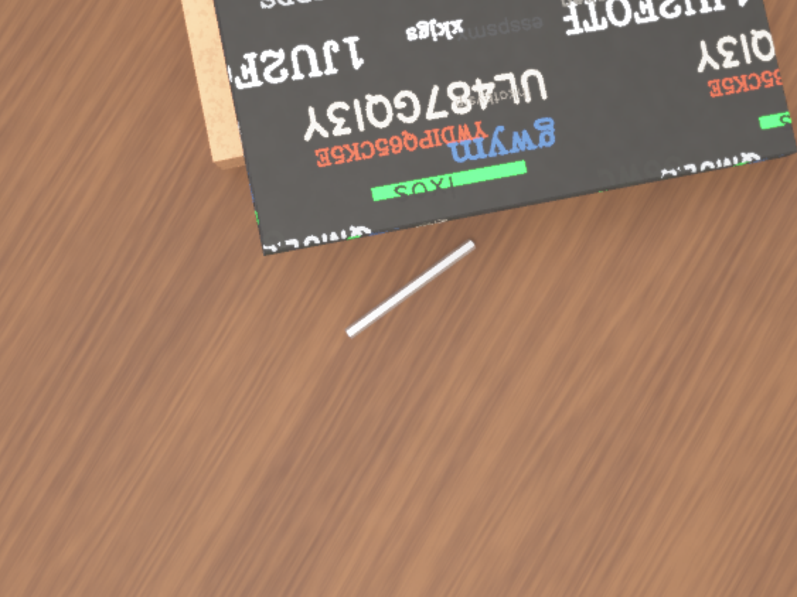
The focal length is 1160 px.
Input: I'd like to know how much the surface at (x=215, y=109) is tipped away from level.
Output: 0°
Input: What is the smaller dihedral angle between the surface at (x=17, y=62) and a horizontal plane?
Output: 0°
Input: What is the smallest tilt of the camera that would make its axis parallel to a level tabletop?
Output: 88°
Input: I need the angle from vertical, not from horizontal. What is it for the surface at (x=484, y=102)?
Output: 81°
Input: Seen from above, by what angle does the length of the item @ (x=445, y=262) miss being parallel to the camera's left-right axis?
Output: 36°
